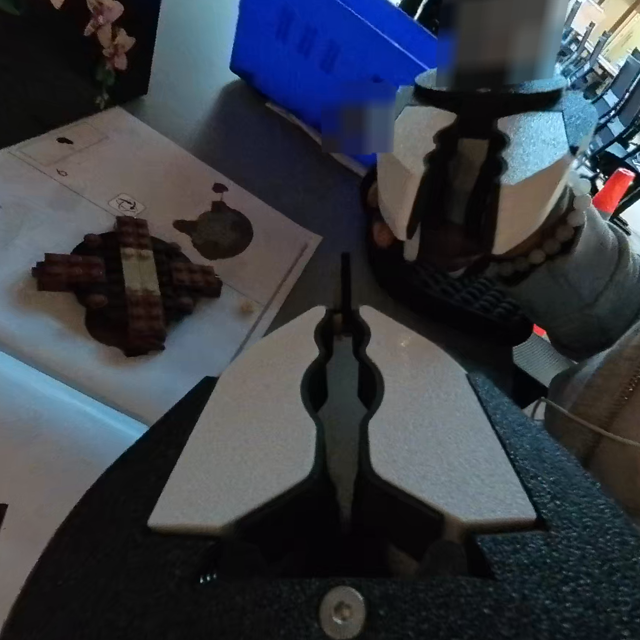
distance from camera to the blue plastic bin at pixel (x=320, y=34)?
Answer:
352 millimetres.
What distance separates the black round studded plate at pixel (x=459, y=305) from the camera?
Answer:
328 millimetres.
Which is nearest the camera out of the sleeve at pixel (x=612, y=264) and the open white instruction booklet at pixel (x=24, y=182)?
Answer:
The open white instruction booklet.
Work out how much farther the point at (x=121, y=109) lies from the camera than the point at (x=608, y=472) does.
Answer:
94 millimetres.
